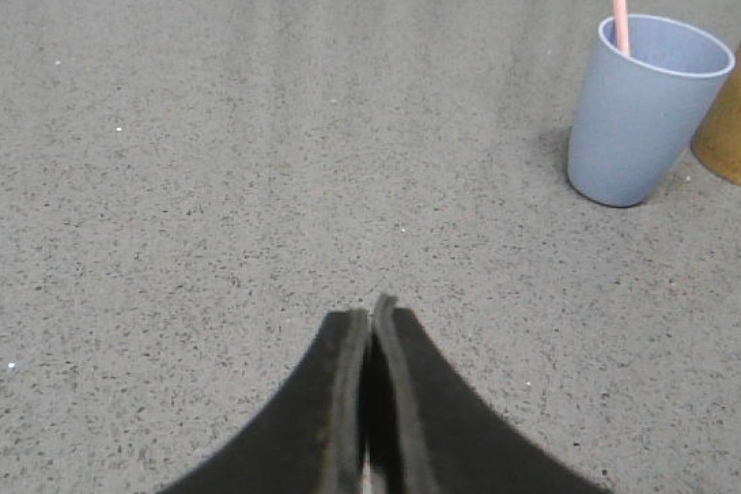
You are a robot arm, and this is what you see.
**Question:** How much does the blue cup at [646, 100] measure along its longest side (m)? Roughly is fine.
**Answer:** 0.12m.

